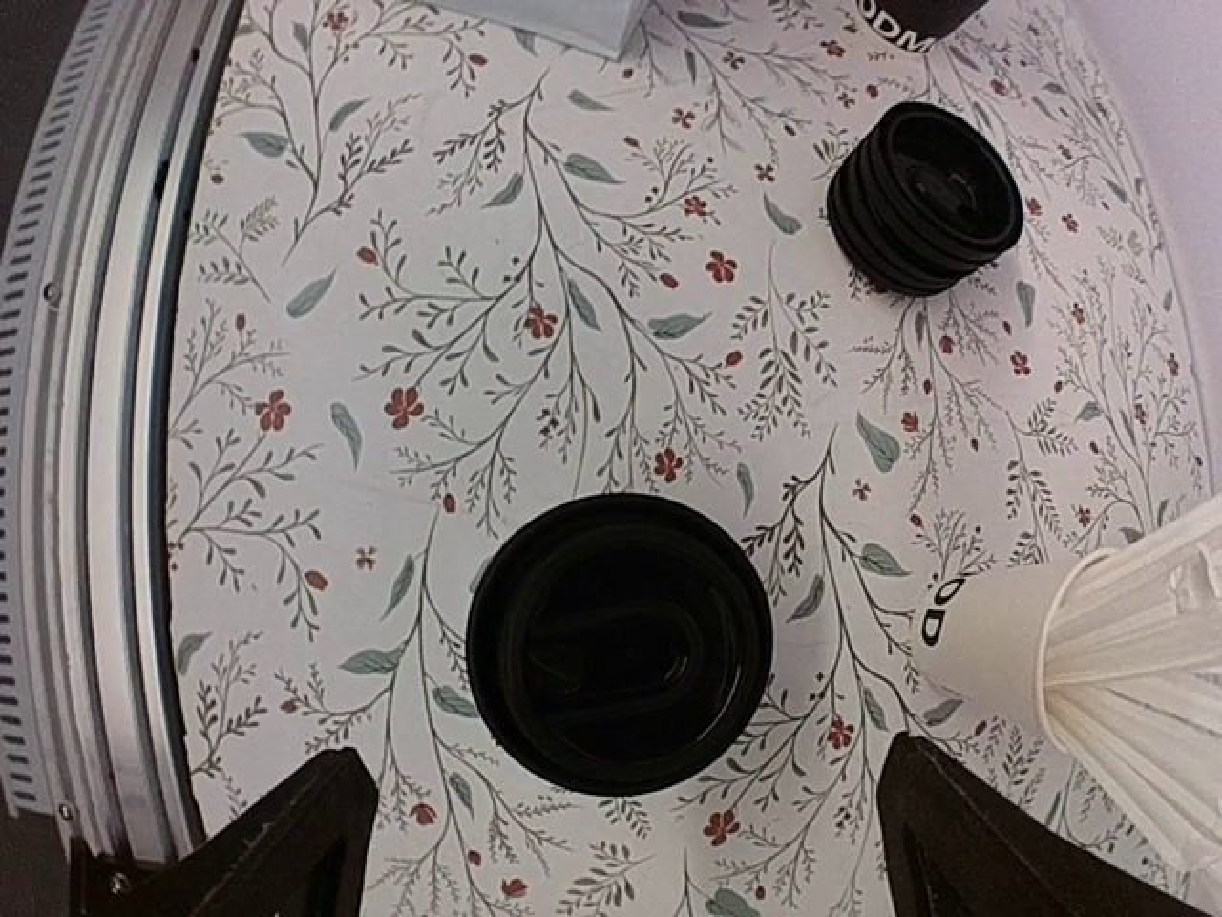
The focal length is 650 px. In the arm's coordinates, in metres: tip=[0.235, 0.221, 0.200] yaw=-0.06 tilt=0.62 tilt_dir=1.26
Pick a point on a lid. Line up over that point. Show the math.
Lid: pixel (621, 621)
Where the gripper would land: (574, 699)
Offset right in the image ≈ 0.013 m
Offset up in the image ≈ 0.020 m
Image right, in the arm's axes = (cos(yaw), sin(yaw)) = (cos(-0.06), sin(-0.06)) = (0.998, -0.060)
Image up, in the arm's axes = (-sin(yaw), cos(yaw)) = (0.060, 0.998)
Move = offset right × image right + offset up × image up = 0.013 × (0.998, -0.060) + 0.020 × (0.060, 0.998) = (0.014, 0.019) m
New position = tip + move = (0.235, 0.221) + (0.014, 0.019) = (0.249, 0.240) m
Length of the move = √(0.014² + 0.019²) = 0.024 m
Already lined up (within 0.02 m)? 0.024 ≥ 0.02, so no
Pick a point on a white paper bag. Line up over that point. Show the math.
White paper bag: pixel (596, 27)
Where the gripper would land: (574, 699)
Offset right in the image ≈ 0.023 m
Offset up in the image ≈ 0.312 m
Image right, in the arm's axes = (cos(yaw), sin(yaw)) = (cos(-0.06), sin(-0.06)) = (0.998, -0.060)
Image up, in the arm's axes = (-sin(yaw), cos(yaw)) = (0.060, 0.998)
Move = offset right × image right + offset up × image up = 0.023 × (0.998, -0.060) + 0.312 × (0.060, 0.998) = (0.042, 0.310) m
New position = tip + move = (0.235, 0.221) + (0.042, 0.310) = (0.277, 0.531) m
Length of the move = √(0.042² + 0.310²) = 0.313 m
Already lined up (within 0.02 m)? 0.313 ≥ 0.02, so no
